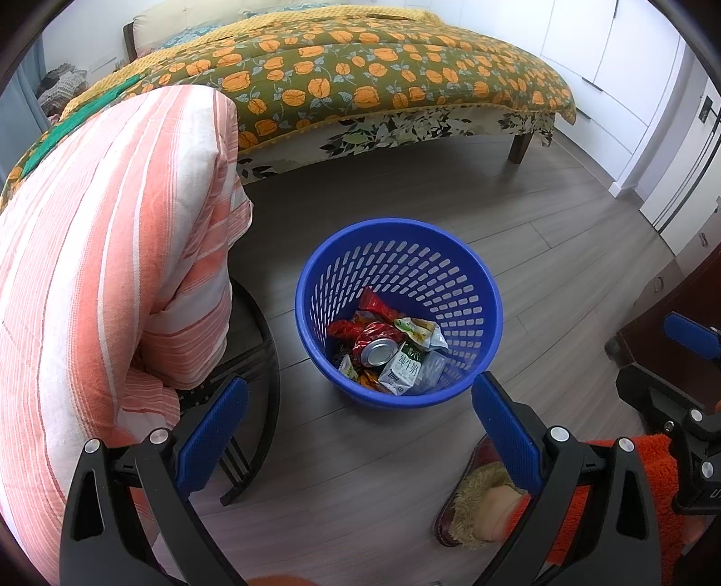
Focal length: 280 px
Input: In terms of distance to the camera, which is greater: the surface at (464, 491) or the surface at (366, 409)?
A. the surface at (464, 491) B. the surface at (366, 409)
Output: B
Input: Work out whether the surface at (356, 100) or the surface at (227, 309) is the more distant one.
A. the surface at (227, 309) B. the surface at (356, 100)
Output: B
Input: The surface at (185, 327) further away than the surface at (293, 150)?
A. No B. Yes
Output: A
